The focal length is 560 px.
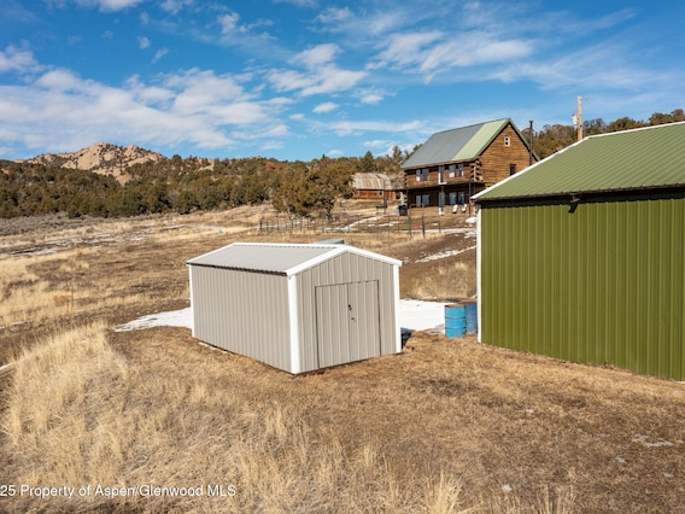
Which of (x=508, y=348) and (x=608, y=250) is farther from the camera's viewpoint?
(x=508, y=348)

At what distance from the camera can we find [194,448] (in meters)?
8.69

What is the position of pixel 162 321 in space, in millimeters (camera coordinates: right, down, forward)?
(-6216, 2227, 19621)

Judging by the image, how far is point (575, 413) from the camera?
9.39 meters

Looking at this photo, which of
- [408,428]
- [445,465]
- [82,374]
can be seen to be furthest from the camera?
[82,374]

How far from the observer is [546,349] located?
13.3 meters

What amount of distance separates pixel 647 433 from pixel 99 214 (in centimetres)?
8215

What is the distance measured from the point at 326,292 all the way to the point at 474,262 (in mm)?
14752

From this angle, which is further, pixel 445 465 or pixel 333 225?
pixel 333 225

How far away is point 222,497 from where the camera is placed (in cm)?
718

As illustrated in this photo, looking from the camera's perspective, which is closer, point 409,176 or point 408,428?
point 408,428

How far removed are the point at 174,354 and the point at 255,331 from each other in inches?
104

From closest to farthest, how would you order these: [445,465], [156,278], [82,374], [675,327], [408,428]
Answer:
[445,465]
[408,428]
[675,327]
[82,374]
[156,278]

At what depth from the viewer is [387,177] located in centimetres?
7212

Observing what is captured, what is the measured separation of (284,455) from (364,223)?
38.3 meters

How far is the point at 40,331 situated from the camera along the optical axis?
18.8 m

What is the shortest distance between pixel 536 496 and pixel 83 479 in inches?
242

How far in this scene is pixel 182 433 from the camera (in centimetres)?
934

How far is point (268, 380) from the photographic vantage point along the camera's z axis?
40.2 feet

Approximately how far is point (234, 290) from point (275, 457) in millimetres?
7183

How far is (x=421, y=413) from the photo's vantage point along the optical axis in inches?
385

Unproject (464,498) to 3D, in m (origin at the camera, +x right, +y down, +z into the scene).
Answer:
(1.48, 2.92, 6.77)

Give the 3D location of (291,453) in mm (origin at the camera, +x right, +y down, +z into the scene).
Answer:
(-746, 2860, 8249)
